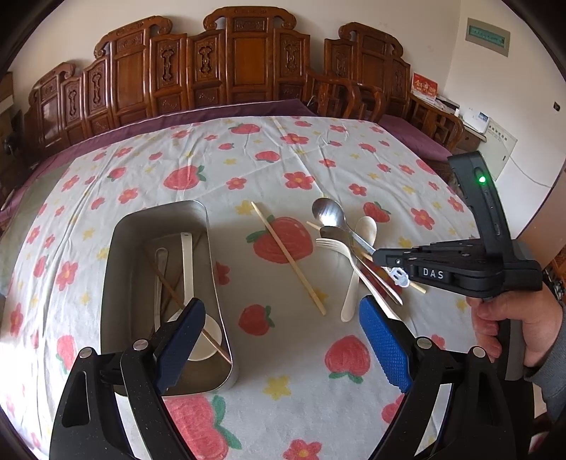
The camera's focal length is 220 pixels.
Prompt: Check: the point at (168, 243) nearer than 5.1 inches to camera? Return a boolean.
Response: false

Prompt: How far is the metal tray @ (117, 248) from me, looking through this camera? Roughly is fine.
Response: I'd say 20 centimeters.

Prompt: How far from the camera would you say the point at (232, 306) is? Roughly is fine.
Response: About 22 centimeters.

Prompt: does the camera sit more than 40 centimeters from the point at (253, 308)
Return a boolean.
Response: false

